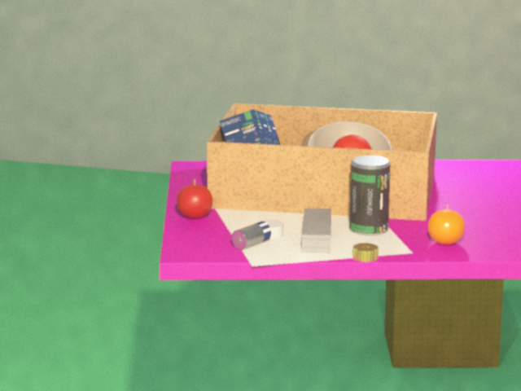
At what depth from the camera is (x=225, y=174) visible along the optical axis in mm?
2762

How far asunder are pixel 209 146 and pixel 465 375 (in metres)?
1.64

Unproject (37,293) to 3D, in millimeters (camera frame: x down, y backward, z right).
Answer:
(288, -4694, -657)

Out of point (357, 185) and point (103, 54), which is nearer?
point (357, 185)

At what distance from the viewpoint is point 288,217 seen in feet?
9.00

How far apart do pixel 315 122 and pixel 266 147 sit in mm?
261

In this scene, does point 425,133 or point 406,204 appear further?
point 425,133

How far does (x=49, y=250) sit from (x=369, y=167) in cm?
257.7

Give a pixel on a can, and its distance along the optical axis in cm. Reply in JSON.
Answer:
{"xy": [369, 195], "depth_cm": 262.8}

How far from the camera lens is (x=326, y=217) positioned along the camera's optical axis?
104.35 inches

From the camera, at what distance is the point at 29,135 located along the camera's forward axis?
589.7 centimetres

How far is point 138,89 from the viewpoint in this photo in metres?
5.73

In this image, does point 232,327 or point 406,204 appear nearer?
point 406,204

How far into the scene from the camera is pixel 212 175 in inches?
108.92

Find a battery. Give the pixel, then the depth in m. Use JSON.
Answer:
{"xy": [251, 235], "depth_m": 2.583}

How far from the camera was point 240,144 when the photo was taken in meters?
2.74

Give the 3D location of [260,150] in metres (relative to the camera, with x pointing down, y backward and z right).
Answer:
(-0.077, -2.738, -0.001)

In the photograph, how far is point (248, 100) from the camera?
5.64 m

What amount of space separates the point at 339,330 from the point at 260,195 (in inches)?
68.33
